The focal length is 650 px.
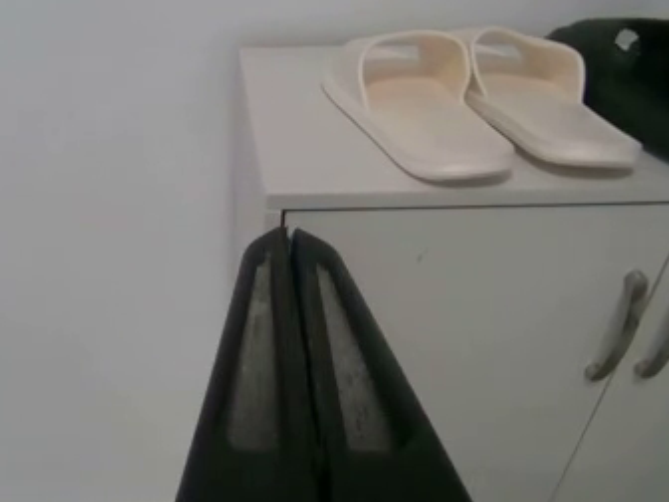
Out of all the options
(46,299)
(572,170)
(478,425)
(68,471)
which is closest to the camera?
(572,170)

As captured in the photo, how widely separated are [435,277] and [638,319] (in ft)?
0.46

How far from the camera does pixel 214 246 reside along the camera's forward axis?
25.45 inches

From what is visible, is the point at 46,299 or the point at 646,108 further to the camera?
the point at 46,299

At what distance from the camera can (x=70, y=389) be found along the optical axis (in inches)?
27.94

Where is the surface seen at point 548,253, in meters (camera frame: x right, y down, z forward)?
(0.118, 0.002, 0.392)

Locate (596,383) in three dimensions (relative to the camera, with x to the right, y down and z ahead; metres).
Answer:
(0.172, 0.090, 0.466)

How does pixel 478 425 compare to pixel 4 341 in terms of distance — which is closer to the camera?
pixel 478 425

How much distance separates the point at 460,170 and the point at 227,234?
1.103 ft

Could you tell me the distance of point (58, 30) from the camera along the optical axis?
51.5 centimetres

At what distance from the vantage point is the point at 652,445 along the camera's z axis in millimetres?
519

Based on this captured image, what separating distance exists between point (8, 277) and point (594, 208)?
1.725 feet

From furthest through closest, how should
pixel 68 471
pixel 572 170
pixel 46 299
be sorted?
pixel 68 471, pixel 46 299, pixel 572 170

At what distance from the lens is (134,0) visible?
0.52 meters

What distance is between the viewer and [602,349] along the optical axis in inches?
17.41

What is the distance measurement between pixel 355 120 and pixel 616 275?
18.0 cm

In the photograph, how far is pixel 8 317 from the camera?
0.64m

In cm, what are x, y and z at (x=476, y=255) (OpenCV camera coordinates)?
(7.7, 0.3, 38.2)

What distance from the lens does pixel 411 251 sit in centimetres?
36.9

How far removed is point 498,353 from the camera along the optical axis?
43.0 centimetres

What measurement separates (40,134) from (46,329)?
0.22 metres

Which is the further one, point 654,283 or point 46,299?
point 46,299

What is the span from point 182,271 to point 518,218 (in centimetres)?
38.1
